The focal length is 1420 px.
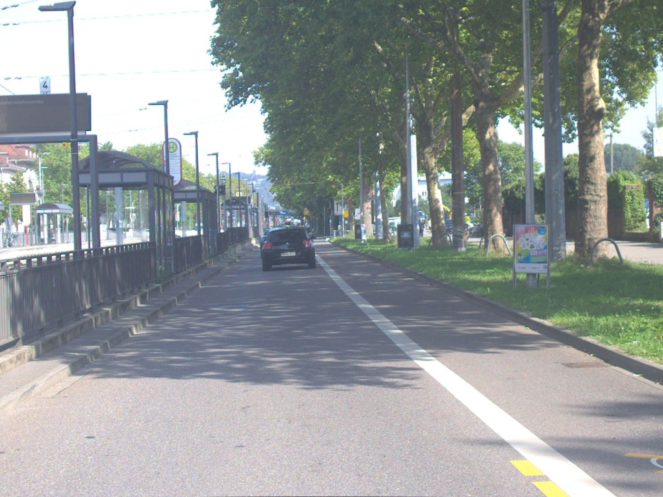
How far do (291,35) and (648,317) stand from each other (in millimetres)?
25758

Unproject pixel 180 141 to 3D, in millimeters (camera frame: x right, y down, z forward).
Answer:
(-4360, -3074, 41034)

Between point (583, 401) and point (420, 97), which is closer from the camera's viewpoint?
point (583, 401)

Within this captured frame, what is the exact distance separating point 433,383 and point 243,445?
382 centimetres

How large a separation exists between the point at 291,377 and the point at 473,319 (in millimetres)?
7500

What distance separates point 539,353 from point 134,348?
5440mm

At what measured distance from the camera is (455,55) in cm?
4962

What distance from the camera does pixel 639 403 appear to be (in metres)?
11.9

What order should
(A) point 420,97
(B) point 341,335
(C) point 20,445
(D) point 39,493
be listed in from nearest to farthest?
(D) point 39,493, (C) point 20,445, (B) point 341,335, (A) point 420,97

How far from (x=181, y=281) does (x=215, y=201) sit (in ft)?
62.1

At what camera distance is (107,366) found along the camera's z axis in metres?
16.0

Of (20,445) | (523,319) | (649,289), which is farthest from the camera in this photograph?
(649,289)

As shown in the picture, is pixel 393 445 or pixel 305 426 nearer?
pixel 393 445

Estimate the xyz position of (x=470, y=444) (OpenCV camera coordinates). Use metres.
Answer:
(0.96, 1.35, 9.89)

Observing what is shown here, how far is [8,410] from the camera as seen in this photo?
441 inches

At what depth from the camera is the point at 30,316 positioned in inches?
604

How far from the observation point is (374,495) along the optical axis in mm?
8096

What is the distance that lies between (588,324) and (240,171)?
56681 mm

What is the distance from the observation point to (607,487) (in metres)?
8.28

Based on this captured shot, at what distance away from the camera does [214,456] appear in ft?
30.8

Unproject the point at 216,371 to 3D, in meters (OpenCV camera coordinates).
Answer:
(-1.22, 1.30, 15.06)

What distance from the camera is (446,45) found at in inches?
1811

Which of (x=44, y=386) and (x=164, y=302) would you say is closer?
(x=44, y=386)
